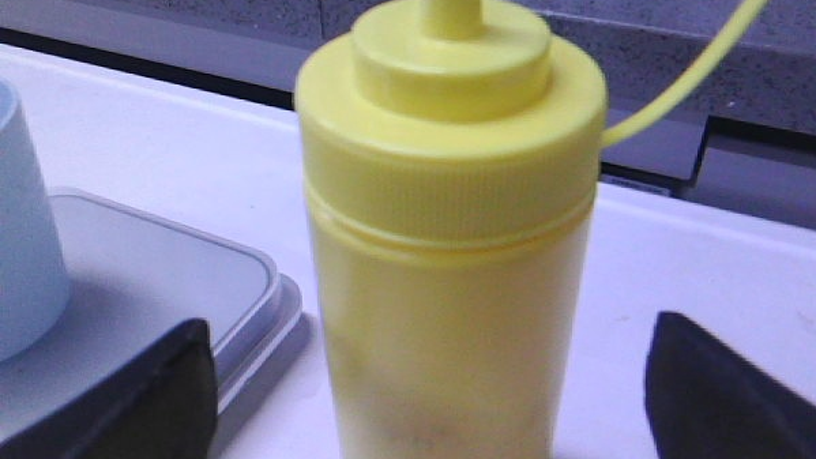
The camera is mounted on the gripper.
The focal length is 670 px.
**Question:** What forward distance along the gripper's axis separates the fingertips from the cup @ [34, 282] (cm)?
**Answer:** 10.5 cm

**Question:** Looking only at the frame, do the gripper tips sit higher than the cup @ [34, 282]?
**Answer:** no

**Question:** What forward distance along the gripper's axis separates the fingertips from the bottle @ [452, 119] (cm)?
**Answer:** 1.4 cm

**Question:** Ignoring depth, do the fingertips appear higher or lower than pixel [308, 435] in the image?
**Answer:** higher

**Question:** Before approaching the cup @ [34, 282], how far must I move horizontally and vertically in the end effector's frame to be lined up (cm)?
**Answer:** left: 13.9 cm; down: 4.2 cm

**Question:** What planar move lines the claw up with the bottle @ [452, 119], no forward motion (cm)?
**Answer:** right: 0.1 cm; up: 4.0 cm

